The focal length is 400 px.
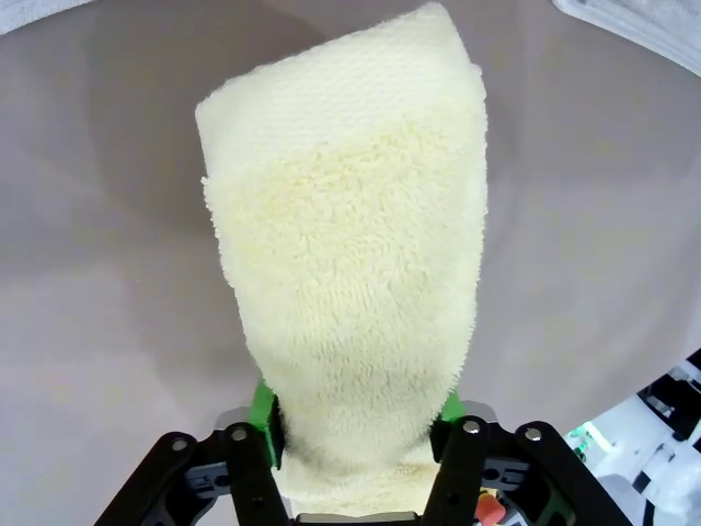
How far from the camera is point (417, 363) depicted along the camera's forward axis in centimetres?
10.8

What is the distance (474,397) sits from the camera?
9.05 inches

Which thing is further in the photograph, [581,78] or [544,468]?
[581,78]

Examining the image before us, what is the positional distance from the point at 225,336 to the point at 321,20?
13.3 centimetres

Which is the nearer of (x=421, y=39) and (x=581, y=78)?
(x=421, y=39)

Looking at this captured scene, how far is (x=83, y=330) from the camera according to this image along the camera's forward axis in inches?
5.58

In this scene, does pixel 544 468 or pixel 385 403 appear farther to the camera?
pixel 385 403

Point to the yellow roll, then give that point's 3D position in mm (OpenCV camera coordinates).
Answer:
(353, 275), at (1, 2, 96)

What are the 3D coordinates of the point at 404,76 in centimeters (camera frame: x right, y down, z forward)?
(1.2, -4.2, 7.9)

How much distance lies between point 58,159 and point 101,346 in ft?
0.265

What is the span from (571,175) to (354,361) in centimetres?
16.4

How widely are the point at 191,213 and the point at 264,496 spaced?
0.103m

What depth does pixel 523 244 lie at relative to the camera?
7.68 inches

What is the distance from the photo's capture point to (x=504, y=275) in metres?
0.199

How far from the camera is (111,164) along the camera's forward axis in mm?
123

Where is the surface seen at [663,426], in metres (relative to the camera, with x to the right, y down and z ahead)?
(0.501, 0.252, 0.455)

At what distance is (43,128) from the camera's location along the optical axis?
10.8 cm

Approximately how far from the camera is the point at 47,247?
12.5 cm
